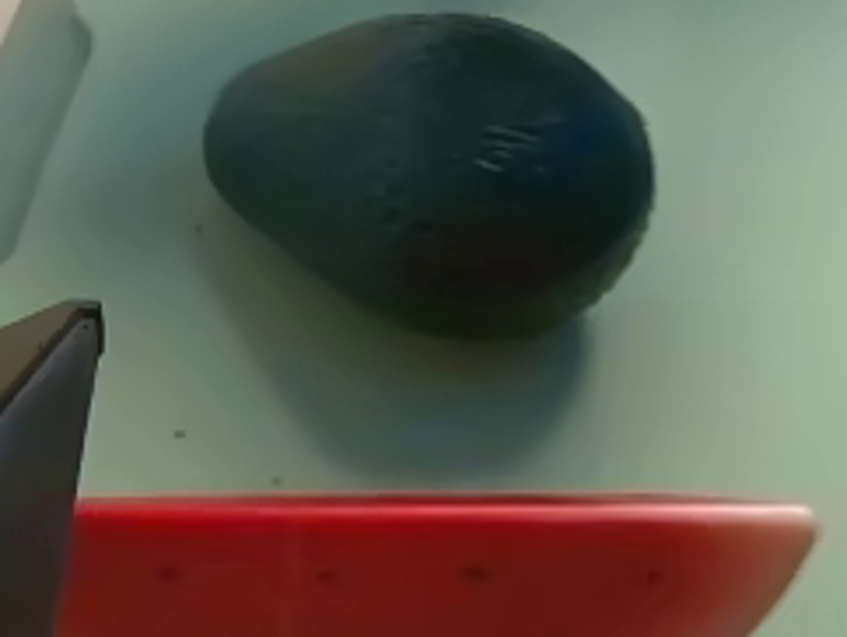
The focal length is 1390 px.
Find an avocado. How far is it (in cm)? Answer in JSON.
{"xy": [442, 162], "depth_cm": 23.0}
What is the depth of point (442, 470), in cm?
25.9
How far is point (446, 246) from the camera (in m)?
0.232
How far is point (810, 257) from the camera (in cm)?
28.0
